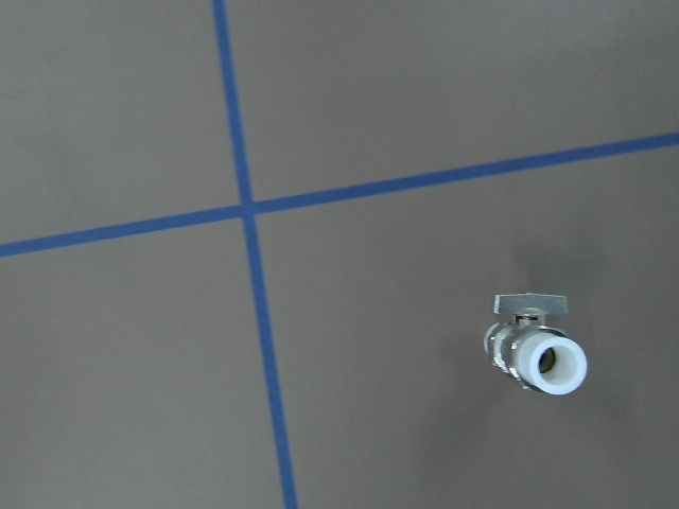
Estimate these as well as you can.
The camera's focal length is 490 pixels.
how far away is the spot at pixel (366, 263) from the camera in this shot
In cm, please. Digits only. 38.1
